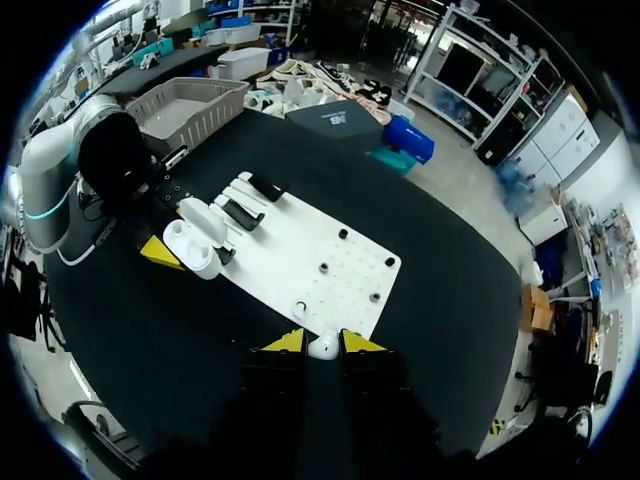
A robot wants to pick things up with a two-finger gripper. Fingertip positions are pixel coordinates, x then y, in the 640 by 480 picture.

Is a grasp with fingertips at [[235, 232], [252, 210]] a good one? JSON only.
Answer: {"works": true}

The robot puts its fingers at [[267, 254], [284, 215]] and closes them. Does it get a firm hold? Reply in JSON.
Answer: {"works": false, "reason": "misses"}

